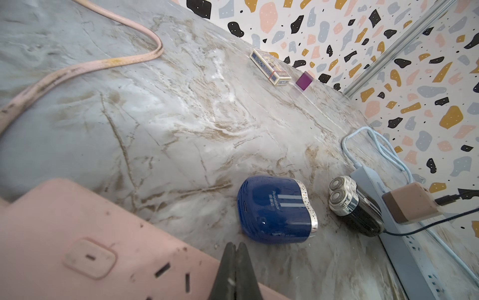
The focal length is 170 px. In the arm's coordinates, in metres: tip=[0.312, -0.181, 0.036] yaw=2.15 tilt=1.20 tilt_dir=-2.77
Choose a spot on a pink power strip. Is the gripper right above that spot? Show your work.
Pink power strip: at (77, 233)
Where the gripper would land: (213, 261)
Error right in the picture ≈ -0.074 m
Error up in the picture ≈ 0.000 m
Picture right, in the arm's axes = (cos(yaw), sin(yaw)) = (cos(2.15), sin(2.15)) = (-0.547, 0.837)
Picture up, in the arm's axes = (-sin(yaw), cos(yaw)) = (-0.837, -0.547)
Move = error right * picture right + error up * picture up = -0.074 * (-0.547, 0.837) + 0.000 * (-0.837, -0.547) = (0.040, -0.062) m
New position = tip + move = (0.312, -0.181) + (0.040, -0.062) = (0.352, -0.243) m
Distance to move = sqrt(0.040^2 + (-0.062)^2) = 0.074 m
Lined up (within 0.02 m)? 0.074 >= 0.02, so no
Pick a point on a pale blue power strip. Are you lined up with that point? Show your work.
Pale blue power strip: at (415, 249)
Where the gripper would land: (213, 261)
Error right in the picture ≈ 0.269 m
Error up in the picture ≈ 0.029 m
Picture right, in the arm's axes = (cos(yaw), sin(yaw)) = (cos(2.15), sin(2.15)) = (-0.547, 0.837)
Picture up, in the arm's axes = (-sin(yaw), cos(yaw)) = (-0.837, -0.547)
Move = error right * picture right + error up * picture up = 0.269 * (-0.547, 0.837) + 0.029 * (-0.837, -0.547) = (-0.171, 0.209) m
New position = tip + move = (0.312, -0.181) + (-0.171, 0.209) = (0.141, 0.028) m
Distance to move = sqrt((-0.171)^2 + 0.209^2) = 0.270 m
Lined up (within 0.02 m)? 0.270 >= 0.02, so no
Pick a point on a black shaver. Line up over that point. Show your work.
Black shaver: at (355, 208)
Where the gripper would land: (213, 261)
Error right in the picture ≈ 0.164 m
Error up in the picture ≈ 0.059 m
Picture right, in the arm's axes = (cos(yaw), sin(yaw)) = (cos(2.15), sin(2.15)) = (-0.547, 0.837)
Picture up, in the arm's axes = (-sin(yaw), cos(yaw)) = (-0.837, -0.547)
Move = error right * picture right + error up * picture up = 0.164 * (-0.547, 0.837) + 0.059 * (-0.837, -0.547) = (-0.139, 0.105) m
New position = tip + move = (0.312, -0.181) + (-0.139, 0.105) = (0.173, -0.076) m
Distance to move = sqrt((-0.139)^2 + 0.105^2) = 0.174 m
Lined up before moving (within 0.02 m)? 0.174 >= 0.02, so no
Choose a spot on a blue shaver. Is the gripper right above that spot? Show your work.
Blue shaver: at (274, 210)
Where the gripper would land: (213, 261)
Error right in the picture ≈ 0.036 m
Error up in the picture ≈ 0.031 m
Picture right, in the arm's axes = (cos(yaw), sin(yaw)) = (cos(2.15), sin(2.15)) = (-0.547, 0.837)
Picture up, in the arm's axes = (-sin(yaw), cos(yaw)) = (-0.837, -0.547)
Move = error right * picture right + error up * picture up = 0.036 * (-0.547, 0.837) + 0.031 * (-0.837, -0.547) = (-0.046, 0.013) m
New position = tip + move = (0.312, -0.181) + (-0.046, 0.013) = (0.266, -0.168) m
Distance to move = sqrt((-0.046)^2 + 0.013^2) = 0.048 m
Lined up (within 0.02 m)? 0.048 >= 0.02, so no
